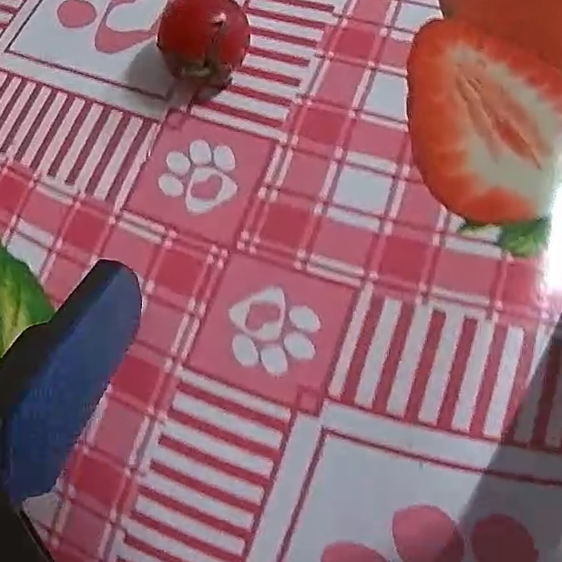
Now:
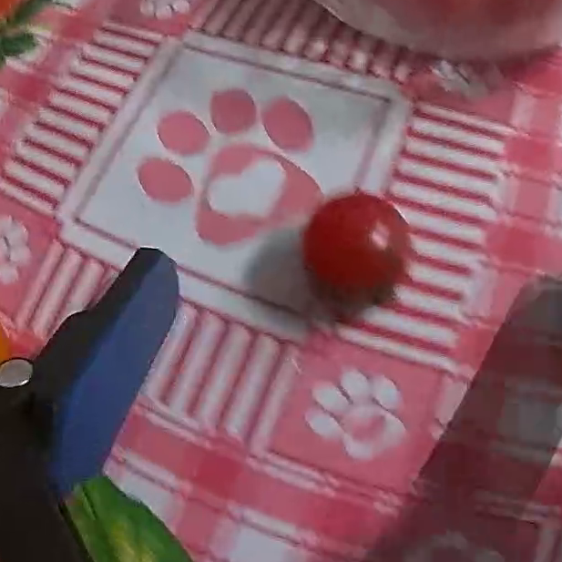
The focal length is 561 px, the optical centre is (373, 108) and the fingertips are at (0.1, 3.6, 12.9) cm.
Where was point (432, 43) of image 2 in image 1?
out of view
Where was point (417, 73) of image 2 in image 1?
out of view
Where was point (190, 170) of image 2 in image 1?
[96, 4]
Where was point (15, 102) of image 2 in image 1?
out of view
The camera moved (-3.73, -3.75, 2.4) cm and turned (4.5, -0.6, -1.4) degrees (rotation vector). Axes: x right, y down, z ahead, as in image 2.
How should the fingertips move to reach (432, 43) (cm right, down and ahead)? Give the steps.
Same point in image 1: out of view, so can't triangulate
Depth by eye ≈ 14.3 cm
Right of the camera = (x − centre x) × depth ÷ focal length = (432 − 373) × 14.3 ÷ 561 = 1.5 cm
Down from the camera = (y − centre y) × depth ÷ focal length = (43 − 108) × 14.3 ÷ 561 = -1.7 cm
From the fingertips = (right, down, depth) − fingertips = (1.5, -1.7, 14.3) − (0.1, 3.6, 12.9) = (1.4, -5.3, 1.4) cm
Between the fingers? no
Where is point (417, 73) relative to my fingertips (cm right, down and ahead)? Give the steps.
Same point in image 1: out of view, so can't triangulate
Depth by eye ≈ 15.4 cm
Right of the camera = (x − centre x) × depth ÷ focal length = (417 − 373) × 15.4 ÷ 561 = 1.2 cm
Down from the camera = (y − centre y) × depth ÷ focal length = (73 − 108) × 15.4 ÷ 561 = -1.0 cm
From the fingertips = (right, down, depth) − fingertips = (1.2, -1.0, 15.4) − (0.1, 3.6, 12.9) = (1.1, -4.6, 2.5) cm
Between the fingers? no
